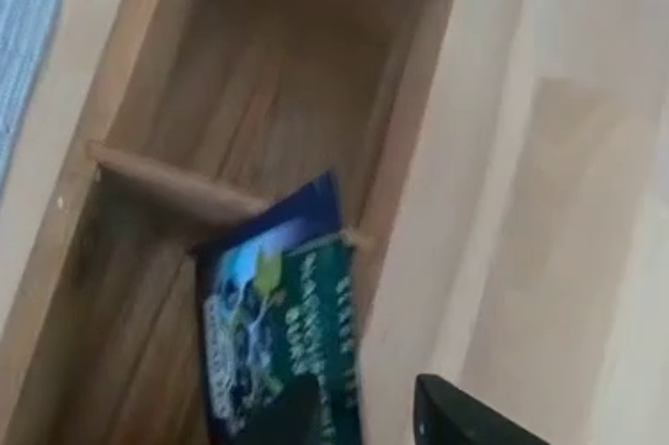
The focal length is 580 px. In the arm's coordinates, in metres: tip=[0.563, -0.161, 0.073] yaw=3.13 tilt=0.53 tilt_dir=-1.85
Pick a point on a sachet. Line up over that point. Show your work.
Sachet: at (287, 355)
Spot straight below the gripper: (357, 408)
Gap right in the image ~ -0.012 m
Gap up in the image ~ 0.011 m
Image right, in the arm's axes = (cos(yaw), sin(yaw)) = (cos(3.13), sin(3.13)) = (-1.000, 0.012)
Image up, in the arm's axes = (-sin(yaw), cos(yaw)) = (-0.012, -1.000)
Move = gap right * image right + gap up * image up = -0.012 * (-1.000, 0.012) + 0.011 * (-0.012, -1.000) = (0.012, -0.011) m
Goal = tip + move = (0.563, -0.161) + (0.012, -0.011) = (0.575, -0.172) m
Length of the move = sqrt(0.012**2 + (-0.011)**2) = 0.016 m
Lined up before moving (within 0.02 m)? 0.016 < 0.02, so yes
